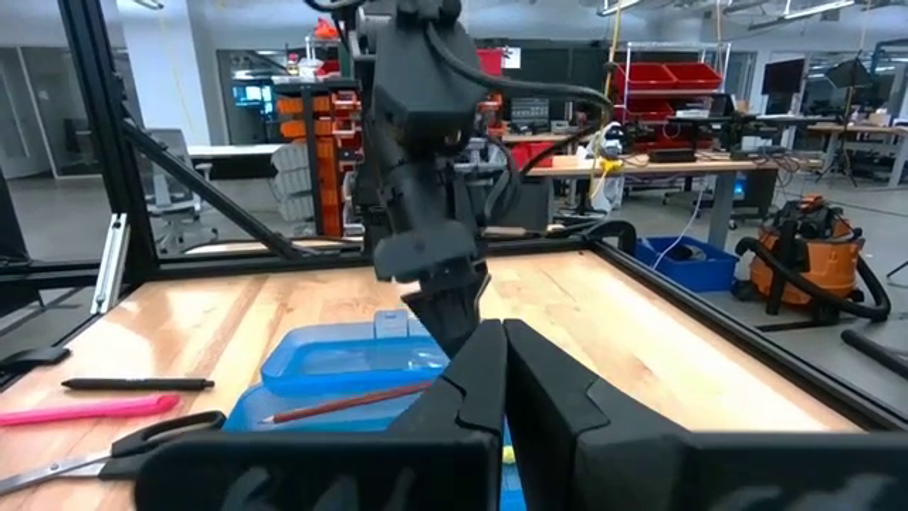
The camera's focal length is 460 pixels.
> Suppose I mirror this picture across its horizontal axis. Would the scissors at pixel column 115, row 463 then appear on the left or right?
Left.
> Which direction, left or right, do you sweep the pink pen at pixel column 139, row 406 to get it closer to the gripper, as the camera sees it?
Right.
